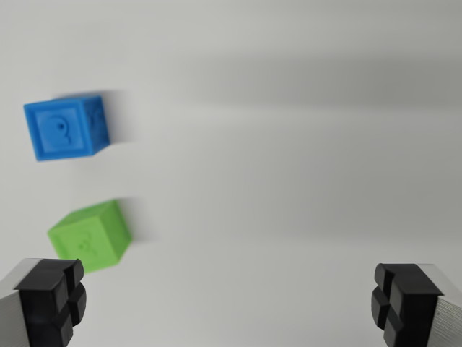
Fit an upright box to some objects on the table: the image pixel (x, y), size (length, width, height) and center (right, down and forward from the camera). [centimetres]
blue cube block: [58, 129], [5.6, 5.3, 5.2], [-15.6, -4.7, 36.6] cm
green cube block: [98, 236], [5.9, 5.8, 5.1], [-14.6, 6.5, 39.6] cm

